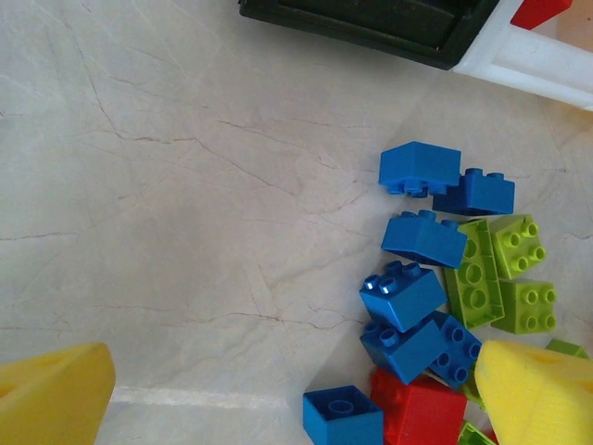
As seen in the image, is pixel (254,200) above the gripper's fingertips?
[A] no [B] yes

[B]

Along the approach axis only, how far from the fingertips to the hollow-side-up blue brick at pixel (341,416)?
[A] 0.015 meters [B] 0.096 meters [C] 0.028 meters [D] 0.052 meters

[D]

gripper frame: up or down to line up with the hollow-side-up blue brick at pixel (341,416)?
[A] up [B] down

[B]

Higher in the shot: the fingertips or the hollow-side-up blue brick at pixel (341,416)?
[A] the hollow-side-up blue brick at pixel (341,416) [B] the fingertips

[B]

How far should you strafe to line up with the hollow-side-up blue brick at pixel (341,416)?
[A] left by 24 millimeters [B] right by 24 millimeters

[B]

